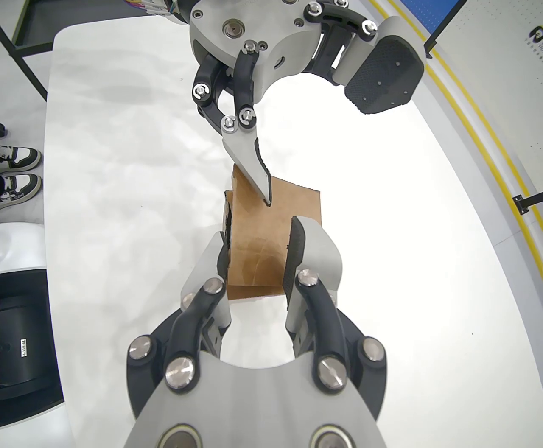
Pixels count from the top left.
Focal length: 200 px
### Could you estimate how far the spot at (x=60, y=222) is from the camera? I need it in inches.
About 8.5 inches.

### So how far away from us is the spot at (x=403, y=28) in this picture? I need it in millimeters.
About 104 millimeters.

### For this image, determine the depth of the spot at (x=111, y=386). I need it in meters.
About 0.184 meters.

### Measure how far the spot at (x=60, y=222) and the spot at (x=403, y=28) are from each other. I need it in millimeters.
About 337 millimeters.

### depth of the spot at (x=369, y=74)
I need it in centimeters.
About 12.8 centimeters.

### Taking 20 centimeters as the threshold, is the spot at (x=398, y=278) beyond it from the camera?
Yes.

